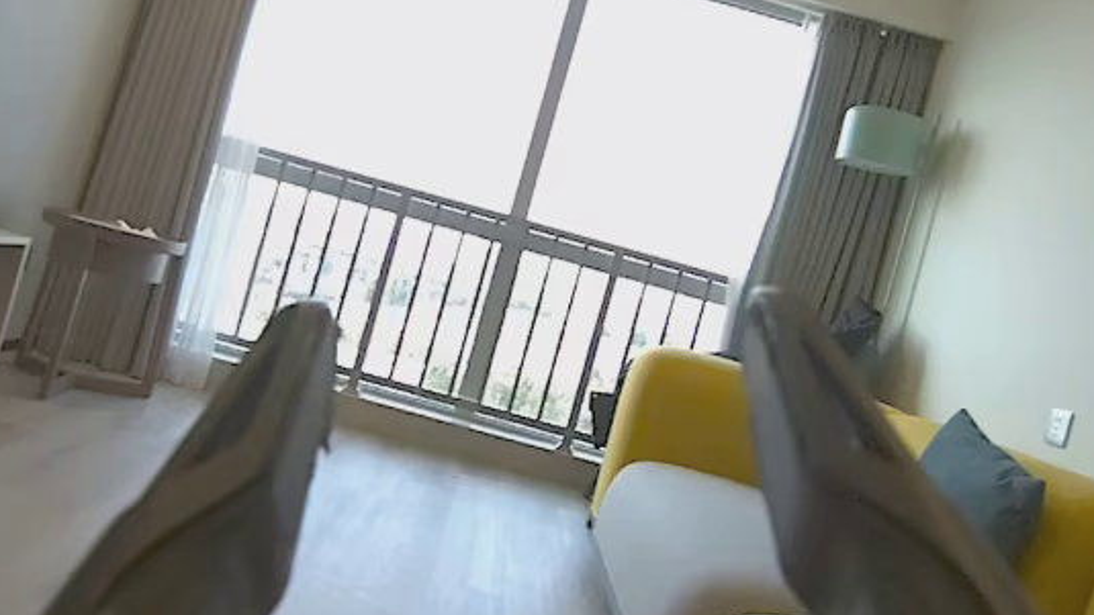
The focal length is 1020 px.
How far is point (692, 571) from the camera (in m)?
1.777
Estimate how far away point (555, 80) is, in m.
3.843
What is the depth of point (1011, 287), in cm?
278.1
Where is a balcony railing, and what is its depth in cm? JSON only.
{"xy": [502, 309], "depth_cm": 376.1}
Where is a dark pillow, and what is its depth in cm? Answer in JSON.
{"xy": [1000, 477], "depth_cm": 175.6}
